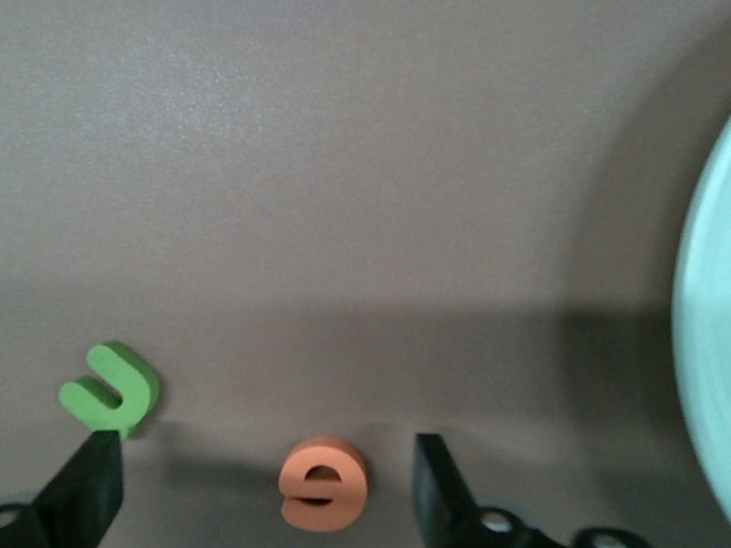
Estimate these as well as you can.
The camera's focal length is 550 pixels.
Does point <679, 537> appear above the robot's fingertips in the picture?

No.

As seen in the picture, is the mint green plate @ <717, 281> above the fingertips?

Yes.

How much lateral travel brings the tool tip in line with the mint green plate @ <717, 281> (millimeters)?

About 113 mm to the right.

